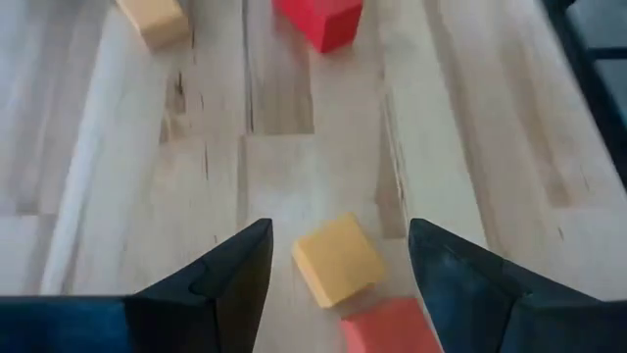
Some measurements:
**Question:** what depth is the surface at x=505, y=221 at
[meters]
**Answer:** It's about 0.170 m away.

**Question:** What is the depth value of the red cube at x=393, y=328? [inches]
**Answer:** The depth is 4.7 in.

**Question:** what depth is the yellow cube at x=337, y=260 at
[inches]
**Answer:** It's about 5.3 in away.

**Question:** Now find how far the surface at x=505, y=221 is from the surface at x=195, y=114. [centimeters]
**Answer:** I'd say 17.9 cm.

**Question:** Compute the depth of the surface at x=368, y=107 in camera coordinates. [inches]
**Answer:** Close to 7.4 in.

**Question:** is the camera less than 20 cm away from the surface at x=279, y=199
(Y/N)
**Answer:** Y

